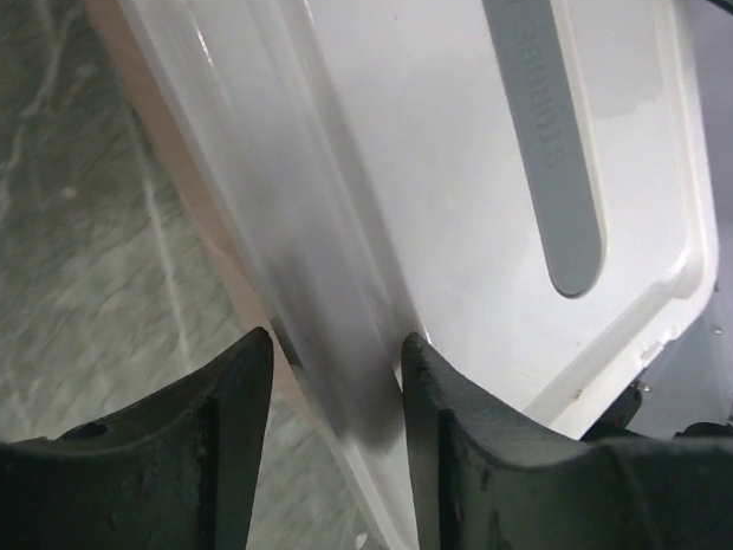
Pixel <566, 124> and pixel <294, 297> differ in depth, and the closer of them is pixel <294, 297>.
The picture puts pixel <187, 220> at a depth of 25.4 cm.
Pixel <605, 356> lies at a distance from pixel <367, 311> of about 11.1 cm.
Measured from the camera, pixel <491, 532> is 5.9 cm away.
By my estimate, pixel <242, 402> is 11.1 cm from the camera.
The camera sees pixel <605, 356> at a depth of 19.2 cm.
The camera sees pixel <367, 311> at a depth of 13.0 cm.
